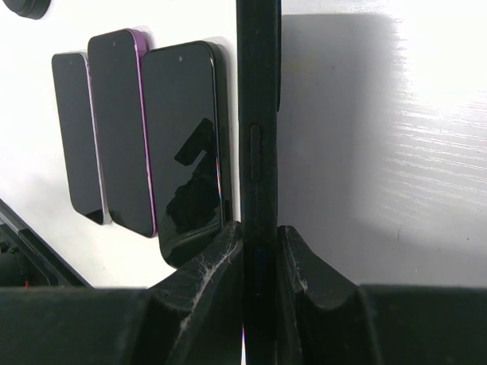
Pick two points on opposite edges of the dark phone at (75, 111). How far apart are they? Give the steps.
Actual size ≈ 14.4 cm
Opposite edges: (68, 53), (89, 218)
Apparent size = √((89 - 68)² + (218 - 53)²) = 166 px
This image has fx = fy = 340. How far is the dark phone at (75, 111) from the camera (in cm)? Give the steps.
Distance from the camera = focal length · actual size / apparent size = 340 · 14.4 / 166 = 29.5 cm
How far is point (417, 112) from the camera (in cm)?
13.2
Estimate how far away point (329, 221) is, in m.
0.166
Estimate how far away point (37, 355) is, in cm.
3.0
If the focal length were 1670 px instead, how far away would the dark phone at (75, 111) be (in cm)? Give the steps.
Distance from the camera = focal length · actual size / apparent size = 1670 · 14.4 / 166 = 144.9 cm
